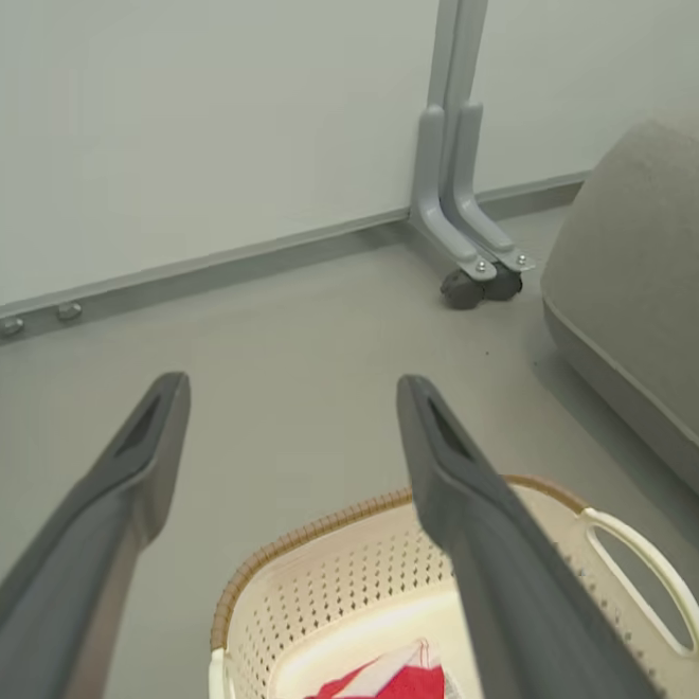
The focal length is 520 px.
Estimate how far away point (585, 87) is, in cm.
81.9
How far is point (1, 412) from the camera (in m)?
0.69
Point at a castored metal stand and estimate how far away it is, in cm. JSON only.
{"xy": [448, 218], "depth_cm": 85.4}
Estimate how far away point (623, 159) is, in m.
0.49
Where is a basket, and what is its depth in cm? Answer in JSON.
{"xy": [344, 591], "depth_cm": 44.0}
